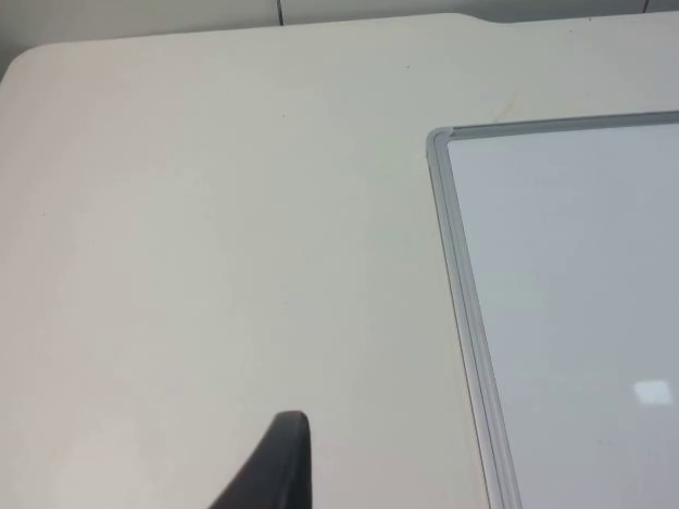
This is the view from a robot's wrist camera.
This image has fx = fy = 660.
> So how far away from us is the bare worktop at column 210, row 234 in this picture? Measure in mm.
about 540 mm
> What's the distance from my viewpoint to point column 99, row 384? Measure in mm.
about 453 mm
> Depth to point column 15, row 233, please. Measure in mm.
about 551 mm
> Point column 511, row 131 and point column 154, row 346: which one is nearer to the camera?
point column 154, row 346
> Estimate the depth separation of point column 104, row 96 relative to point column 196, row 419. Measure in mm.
about 242 mm
